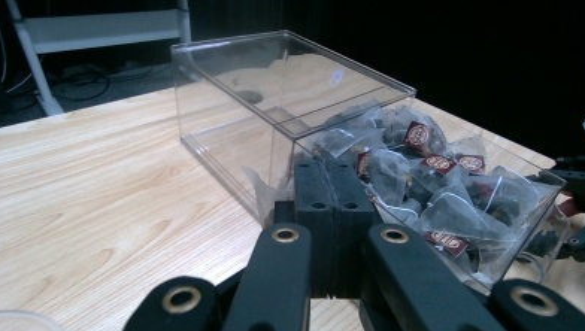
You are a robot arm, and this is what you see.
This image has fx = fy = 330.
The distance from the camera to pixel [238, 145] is 278 mm.
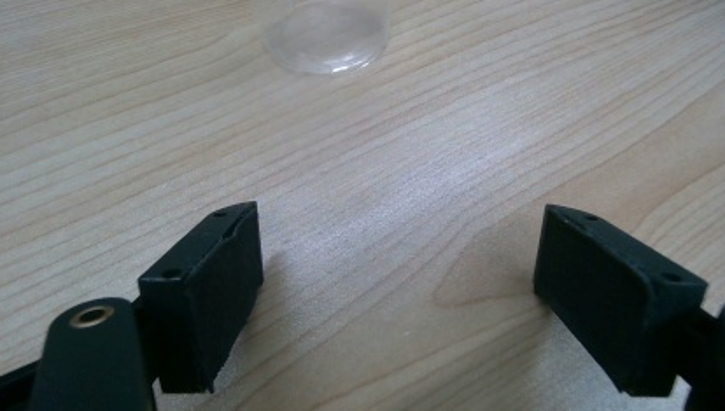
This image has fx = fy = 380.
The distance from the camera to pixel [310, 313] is 98 mm.
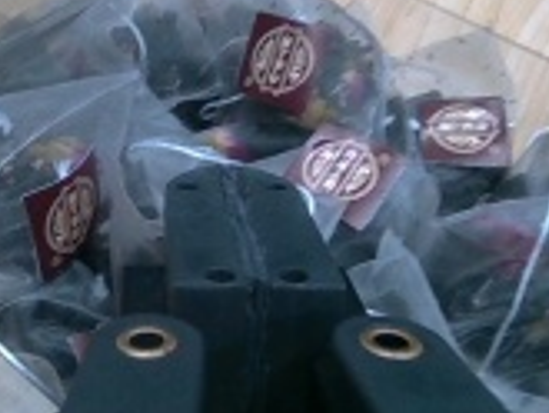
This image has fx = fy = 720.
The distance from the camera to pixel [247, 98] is 176 mm.
